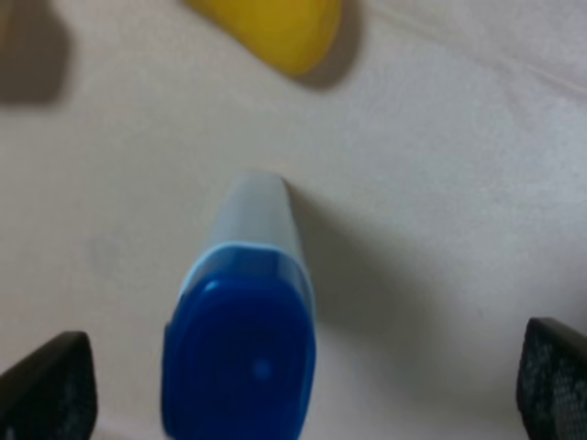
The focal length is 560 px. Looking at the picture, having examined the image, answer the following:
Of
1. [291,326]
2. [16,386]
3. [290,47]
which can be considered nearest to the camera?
[16,386]

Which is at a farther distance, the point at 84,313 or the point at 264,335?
the point at 84,313

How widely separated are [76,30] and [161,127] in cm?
5.7

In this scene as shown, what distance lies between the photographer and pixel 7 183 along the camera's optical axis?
0.268 m

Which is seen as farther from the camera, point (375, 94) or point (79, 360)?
point (375, 94)

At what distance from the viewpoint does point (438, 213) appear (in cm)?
28.6

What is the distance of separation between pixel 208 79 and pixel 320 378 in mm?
164

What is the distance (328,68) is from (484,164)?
0.303 ft

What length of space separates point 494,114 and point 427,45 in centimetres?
4.8

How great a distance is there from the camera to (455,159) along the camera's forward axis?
28.2cm

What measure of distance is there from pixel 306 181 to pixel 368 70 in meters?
0.061

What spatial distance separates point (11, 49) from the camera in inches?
10.14

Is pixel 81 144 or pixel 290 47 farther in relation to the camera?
pixel 81 144

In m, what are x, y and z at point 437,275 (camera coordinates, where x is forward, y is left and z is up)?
(0.292, -0.074, -0.029)

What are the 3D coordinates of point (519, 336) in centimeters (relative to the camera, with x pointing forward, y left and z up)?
(30.2, -12.0, -6.2)

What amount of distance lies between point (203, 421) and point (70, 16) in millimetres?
213

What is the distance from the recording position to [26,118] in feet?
0.864

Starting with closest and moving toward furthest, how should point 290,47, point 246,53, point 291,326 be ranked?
point 291,326
point 290,47
point 246,53

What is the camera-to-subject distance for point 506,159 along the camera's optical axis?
0.284 m

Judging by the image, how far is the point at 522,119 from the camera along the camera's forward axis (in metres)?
0.281

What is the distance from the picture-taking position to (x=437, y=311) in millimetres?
296

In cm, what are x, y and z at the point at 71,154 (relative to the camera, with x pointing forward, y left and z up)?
(26.8, 10.6, 3.1)

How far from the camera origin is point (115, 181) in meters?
0.272
